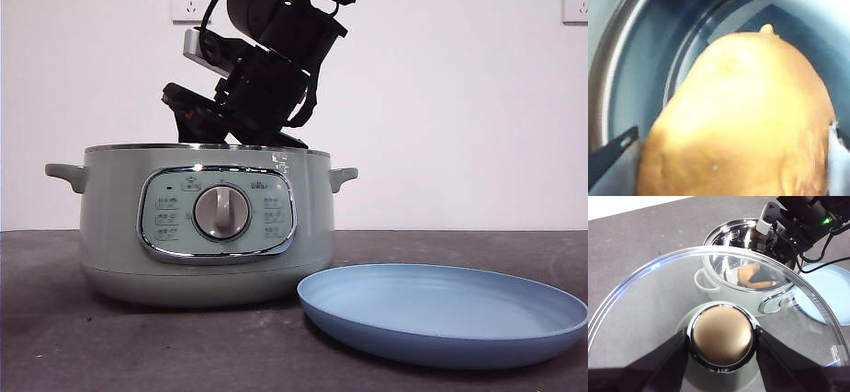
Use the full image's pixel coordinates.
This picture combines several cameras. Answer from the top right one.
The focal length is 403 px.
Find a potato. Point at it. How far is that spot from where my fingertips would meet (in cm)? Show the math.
Where the fingertips would meet: at (732, 137), depth ≈ 13.4 cm
Potato: at (735, 149), depth ≈ 11.1 cm
Forward = object depth - fingertip depth = 11.1 - 13.4 = -2.3 cm
Right of the fingertips ≈ 0.1 cm
Down from the fingertips ≈ -0.1 cm
Straight-line distance = √(forward² + right² + down²) = √((-2.3)² + 0.1² + (-0.1)²) = 2.3 cm
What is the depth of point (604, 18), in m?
0.165
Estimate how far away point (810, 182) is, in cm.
11.8
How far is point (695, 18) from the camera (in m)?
0.200
